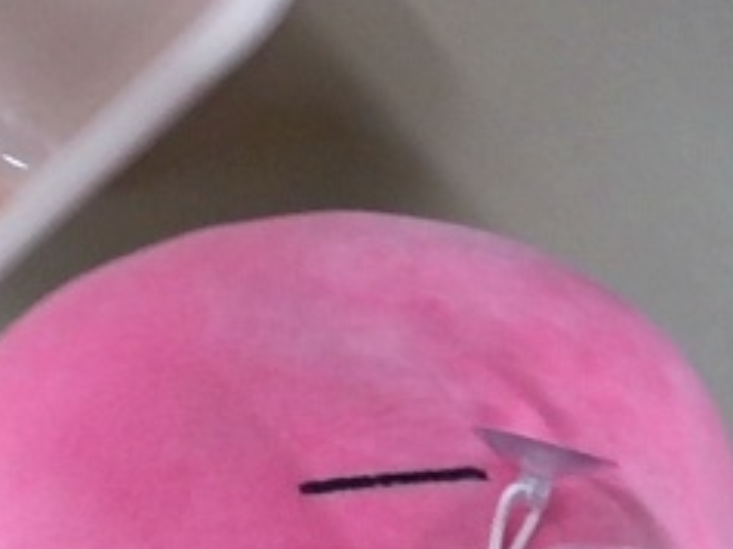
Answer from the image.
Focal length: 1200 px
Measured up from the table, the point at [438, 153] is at 0.0 centimetres.
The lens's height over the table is 52.8 centimetres.
